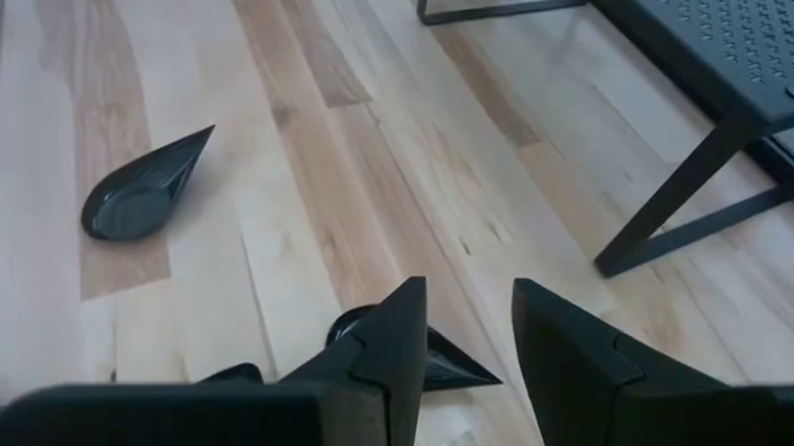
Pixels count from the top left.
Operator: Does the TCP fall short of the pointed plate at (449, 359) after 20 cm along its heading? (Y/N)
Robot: N
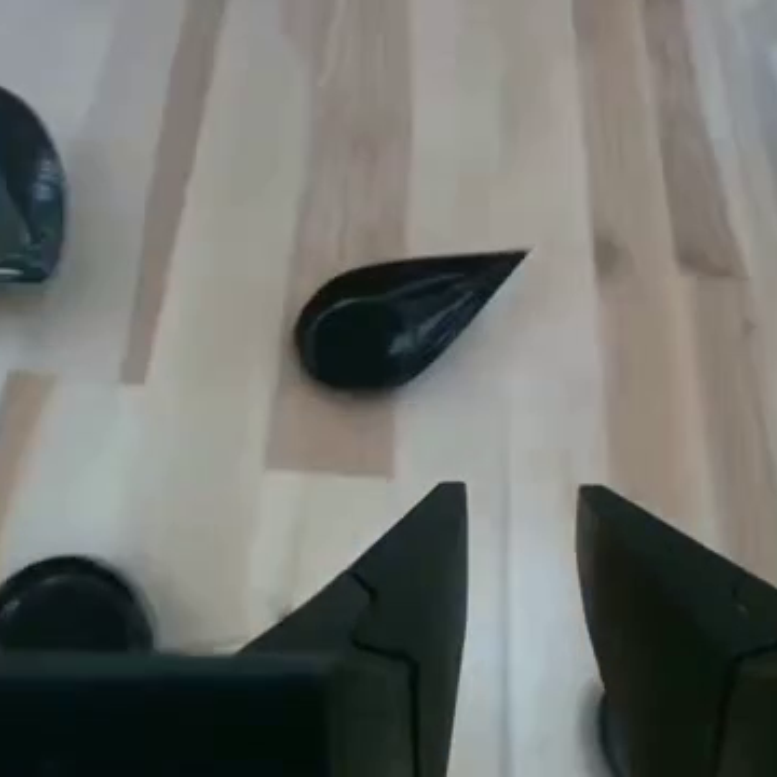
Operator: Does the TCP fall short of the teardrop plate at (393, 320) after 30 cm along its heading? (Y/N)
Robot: N
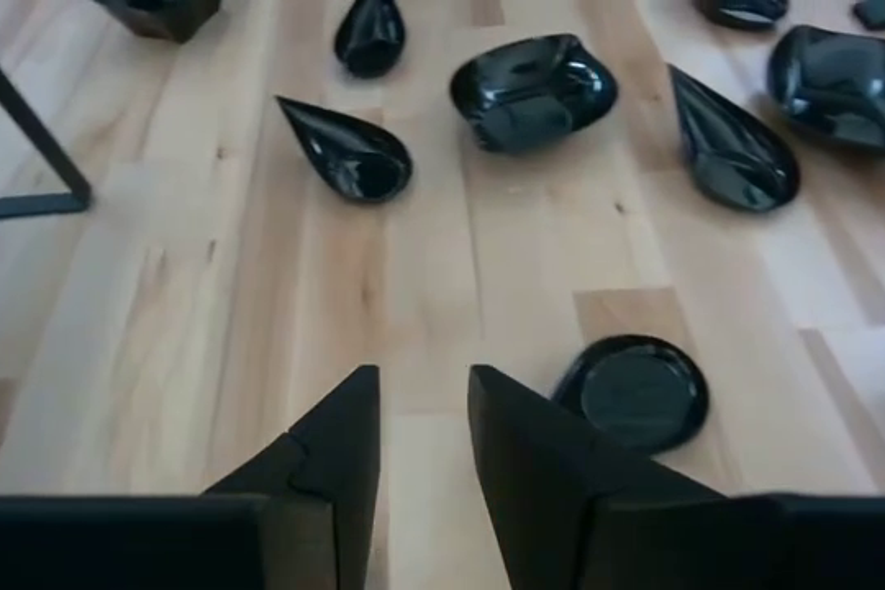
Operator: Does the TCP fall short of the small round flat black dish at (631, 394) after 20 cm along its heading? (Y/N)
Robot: N
